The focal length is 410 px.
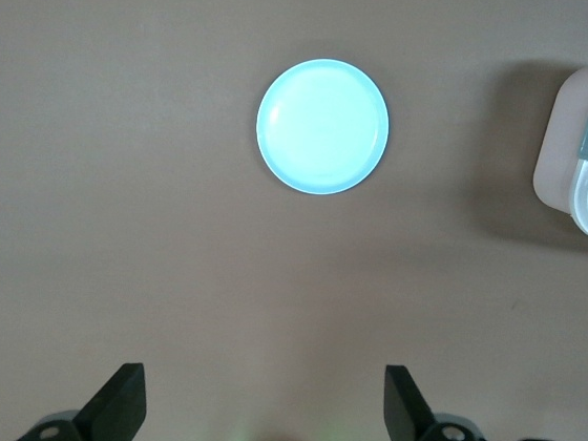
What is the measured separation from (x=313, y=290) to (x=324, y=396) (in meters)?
0.195

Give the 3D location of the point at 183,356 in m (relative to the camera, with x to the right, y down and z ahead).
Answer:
(-0.187, 0.230, 0.675)

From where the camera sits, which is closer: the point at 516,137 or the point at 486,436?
the point at 516,137

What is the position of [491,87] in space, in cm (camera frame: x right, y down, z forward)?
(27.9, -18.7, 58.1)

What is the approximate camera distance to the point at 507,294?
0.641 m

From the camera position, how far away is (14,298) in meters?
0.660

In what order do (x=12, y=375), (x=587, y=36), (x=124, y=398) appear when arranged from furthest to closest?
(x=12, y=375)
(x=587, y=36)
(x=124, y=398)

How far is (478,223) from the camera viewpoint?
61.9 cm

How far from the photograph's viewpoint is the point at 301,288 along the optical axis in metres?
0.646

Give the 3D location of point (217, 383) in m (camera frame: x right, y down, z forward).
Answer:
(-0.130, 0.280, 0.684)

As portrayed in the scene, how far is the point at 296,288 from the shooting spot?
0.646 metres

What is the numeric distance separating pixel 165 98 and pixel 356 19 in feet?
0.954

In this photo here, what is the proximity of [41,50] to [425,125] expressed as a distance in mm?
562

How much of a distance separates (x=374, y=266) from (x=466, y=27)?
361 mm

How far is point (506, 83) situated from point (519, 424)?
1.849ft

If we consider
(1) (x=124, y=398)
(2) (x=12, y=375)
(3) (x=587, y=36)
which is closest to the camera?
(1) (x=124, y=398)

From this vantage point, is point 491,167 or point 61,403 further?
point 61,403

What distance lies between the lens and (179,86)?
0.589 meters

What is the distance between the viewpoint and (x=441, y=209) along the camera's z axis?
24.27 inches

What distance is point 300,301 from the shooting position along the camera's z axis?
651mm

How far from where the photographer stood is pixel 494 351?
661mm

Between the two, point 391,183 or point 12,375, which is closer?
point 391,183

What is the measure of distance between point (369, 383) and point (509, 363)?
23.4 cm
